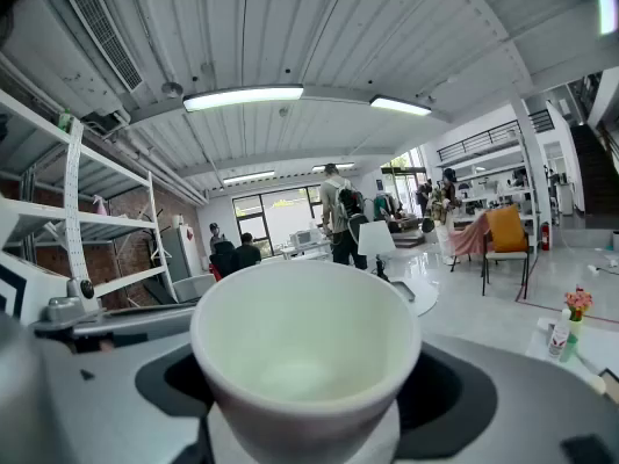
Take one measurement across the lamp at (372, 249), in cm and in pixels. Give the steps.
True size: about 18.5 cm
Edges: (358, 248), (392, 251)
Apparent size = sqrt((392 - 358)^2 + (251 - 248)^2) = 34 px
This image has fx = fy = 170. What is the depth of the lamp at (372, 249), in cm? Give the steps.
Distance = focal length * true size / apparent size = 170 * 18.5 / 34 = 92.5 cm
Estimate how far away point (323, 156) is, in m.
3.827
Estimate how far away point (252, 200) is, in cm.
504.2
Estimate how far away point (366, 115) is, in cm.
263.8
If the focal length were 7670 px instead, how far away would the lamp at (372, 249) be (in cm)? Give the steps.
Distance = focal length * true size / apparent size = 7670 * 18.5 / 34 = 4173.4 cm
